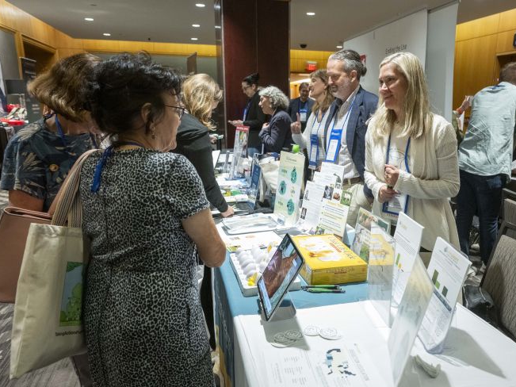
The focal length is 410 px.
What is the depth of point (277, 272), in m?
1.13
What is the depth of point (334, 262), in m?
1.37
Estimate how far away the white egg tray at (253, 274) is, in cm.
132.7
